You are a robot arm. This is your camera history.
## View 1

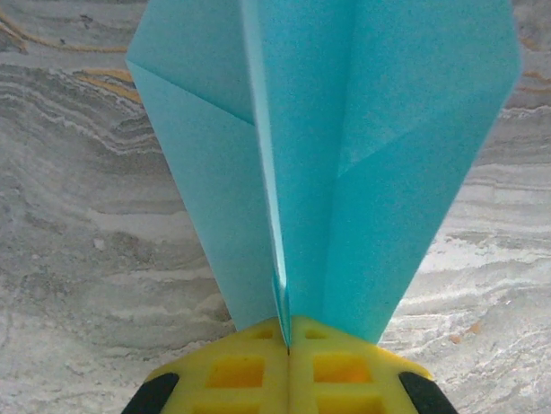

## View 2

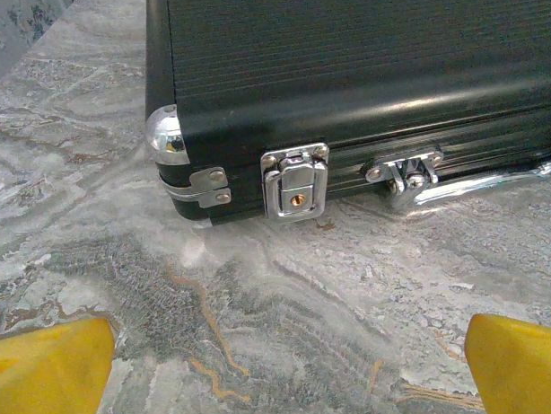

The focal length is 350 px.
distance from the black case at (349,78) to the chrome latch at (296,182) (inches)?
Just about 1.8 in.
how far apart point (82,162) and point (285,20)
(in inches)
Just about 5.6 in.
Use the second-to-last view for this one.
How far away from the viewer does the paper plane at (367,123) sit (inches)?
That's 3.6 in.
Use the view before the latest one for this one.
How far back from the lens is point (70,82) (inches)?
That's 3.0 in.
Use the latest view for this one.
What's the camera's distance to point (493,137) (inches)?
Its depth is about 6.0 in.
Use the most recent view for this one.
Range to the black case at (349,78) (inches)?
Looks like 5.3 in.
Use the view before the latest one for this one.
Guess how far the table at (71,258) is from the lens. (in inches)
3.4 in.
